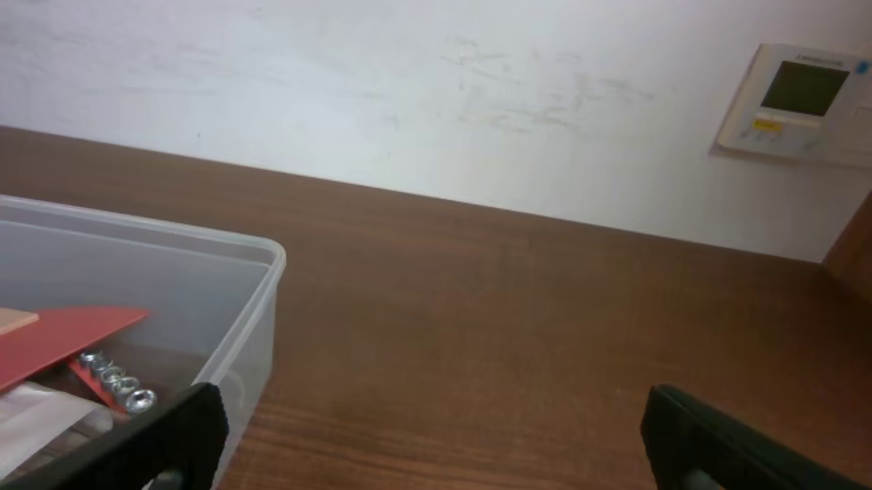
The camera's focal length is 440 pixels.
Which way is the container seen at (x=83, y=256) from the fingertips, left or right, and how far? Answer in a sentence. -> To be in line with the container, the fingertips should slide 22.5 centimetres to the left.
find the forward offset of the container from the fingertips along the approach axis
Answer in a sentence. -> The approach-axis offset between the TCP and the container is 17.9 centimetres.
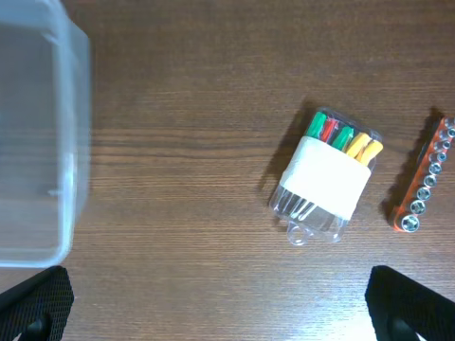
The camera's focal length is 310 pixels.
Which way is the container seen at (x=332, y=165) from the fingertips, left or right, and how far? Answer in a sentence. -> To be in line with the container seen at (x=332, y=165), the fingertips should slide 10.5 centimetres to the right.
find the forward offset of the container seen at (x=332, y=165) from the fingertips along the approach axis
Answer in a sentence. -> The approach-axis offset between the TCP and the container seen at (x=332, y=165) is 18.3 centimetres.
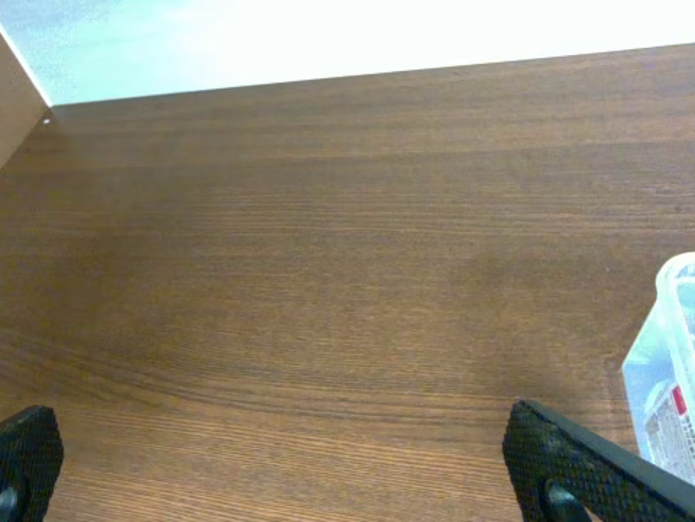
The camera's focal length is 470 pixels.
Which way is the container seen at (x=685, y=364) from the fingertips, left or right, and how far? Answer in a sentence. -> To be in line with the container seen at (x=685, y=364), the fingertips should slide 17.1 centimetres to the right.
find the forward offset of the container seen at (x=685, y=364) from the fingertips along the approach axis
Answer in a sentence. -> The approach-axis offset between the TCP and the container seen at (x=685, y=364) is 8.9 centimetres.
